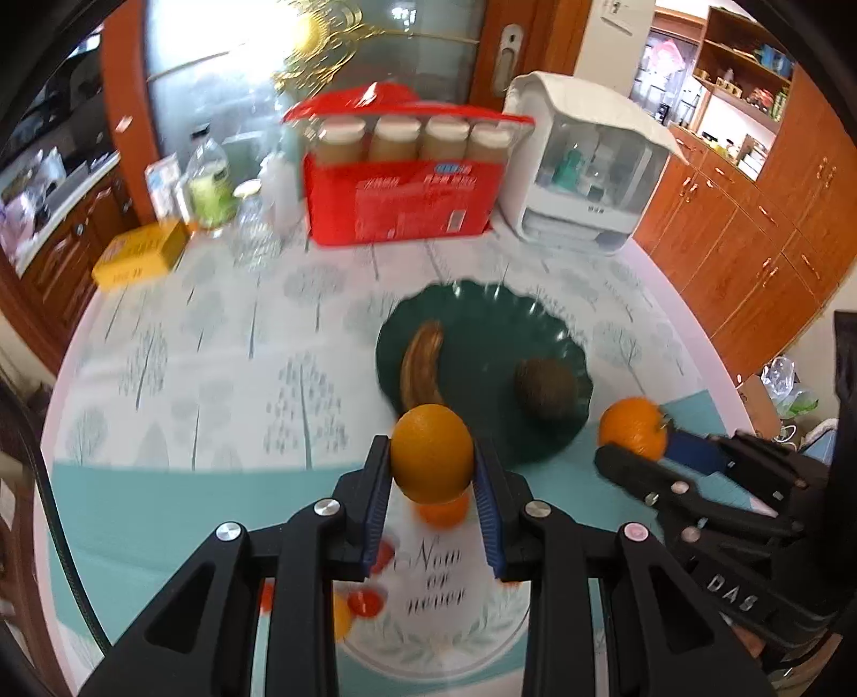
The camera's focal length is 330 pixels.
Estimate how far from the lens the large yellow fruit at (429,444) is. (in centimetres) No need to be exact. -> Roughly 11 centimetres.
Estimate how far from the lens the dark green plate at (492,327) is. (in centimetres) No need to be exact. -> Roughly 39 centimetres.
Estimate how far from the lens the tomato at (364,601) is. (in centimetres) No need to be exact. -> Roughly 20 centimetres.
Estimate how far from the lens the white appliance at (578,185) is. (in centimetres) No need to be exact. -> Roughly 43 centimetres.
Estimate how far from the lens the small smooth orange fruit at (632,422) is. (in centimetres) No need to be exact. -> Roughly 13 centimetres.
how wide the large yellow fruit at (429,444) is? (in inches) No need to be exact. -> Roughly 1 inch.
